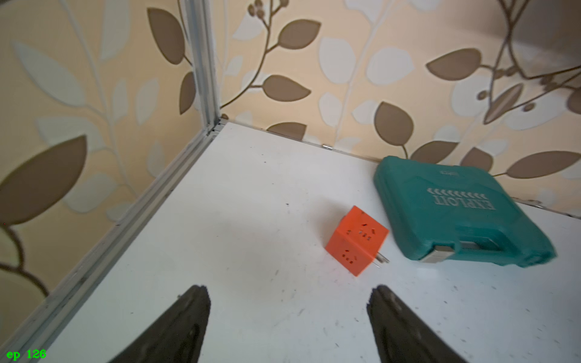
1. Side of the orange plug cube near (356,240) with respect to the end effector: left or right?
right
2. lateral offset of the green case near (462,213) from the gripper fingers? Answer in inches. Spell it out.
right by twelve inches
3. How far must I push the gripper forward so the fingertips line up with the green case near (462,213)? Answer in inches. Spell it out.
nine inches
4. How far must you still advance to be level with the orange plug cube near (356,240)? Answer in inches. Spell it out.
six inches
